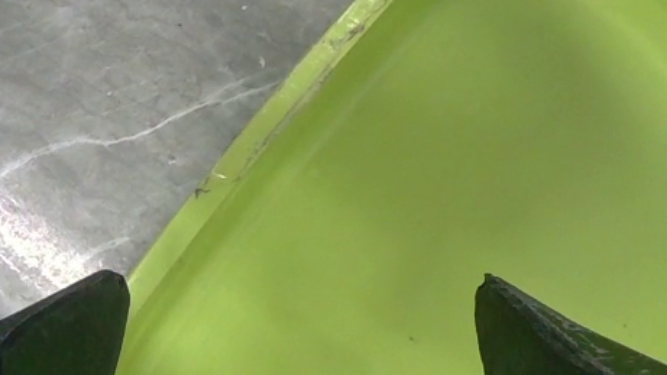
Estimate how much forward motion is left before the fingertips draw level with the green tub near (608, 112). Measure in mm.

131

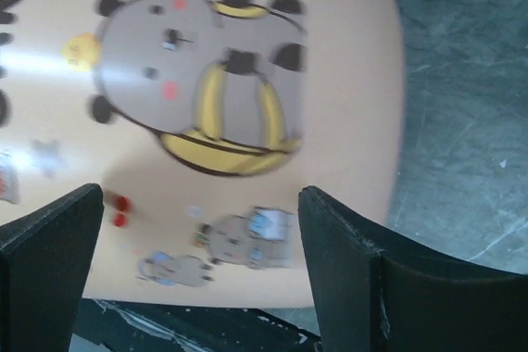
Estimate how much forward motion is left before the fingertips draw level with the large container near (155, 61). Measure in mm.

35

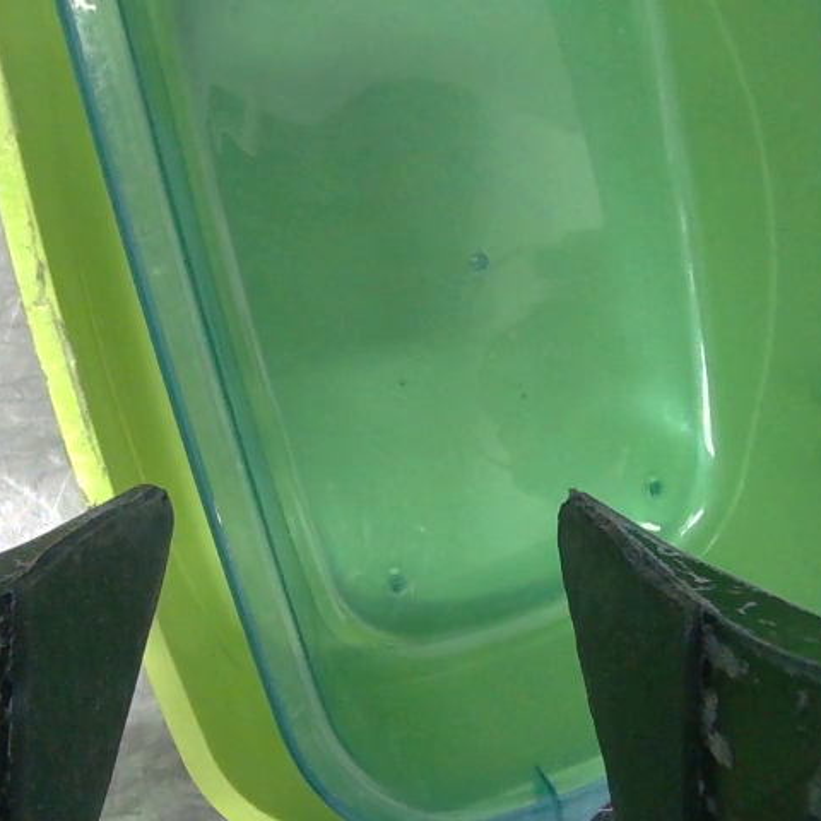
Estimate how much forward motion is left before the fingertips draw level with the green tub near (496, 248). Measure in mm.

168

